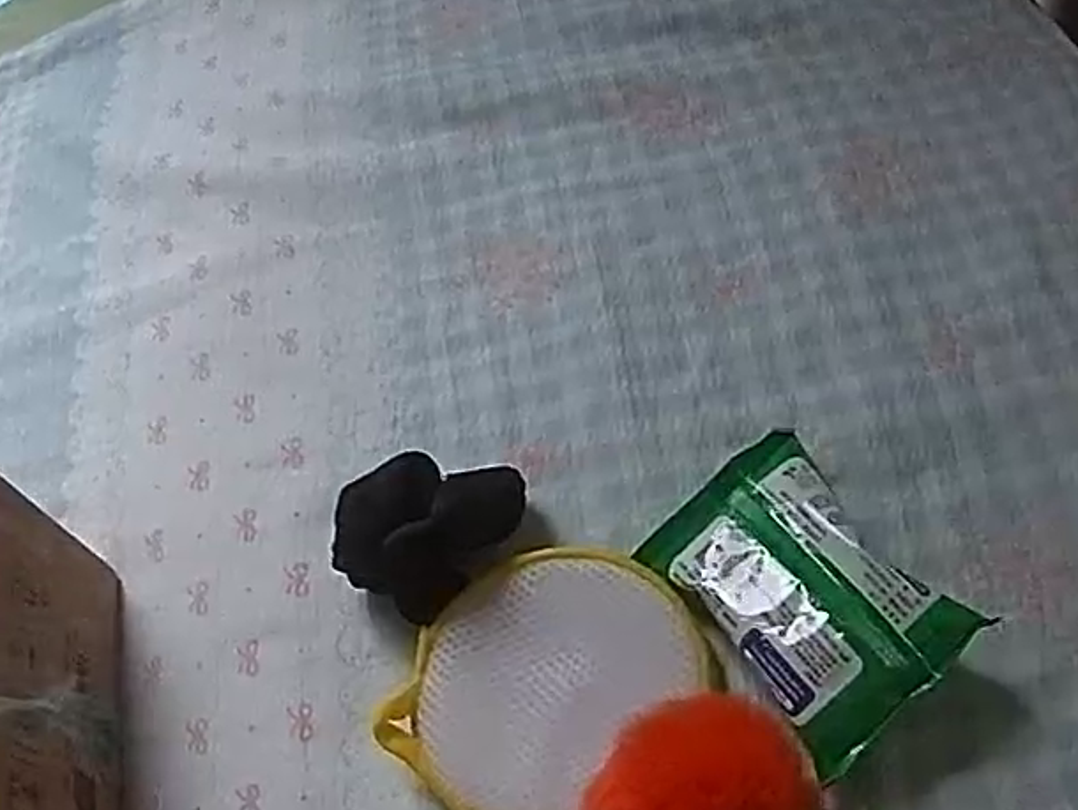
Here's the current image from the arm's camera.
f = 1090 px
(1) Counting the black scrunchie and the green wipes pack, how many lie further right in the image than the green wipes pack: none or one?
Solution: none
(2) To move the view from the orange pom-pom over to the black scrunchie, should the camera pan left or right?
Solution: left
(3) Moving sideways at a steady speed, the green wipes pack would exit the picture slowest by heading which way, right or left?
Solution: left
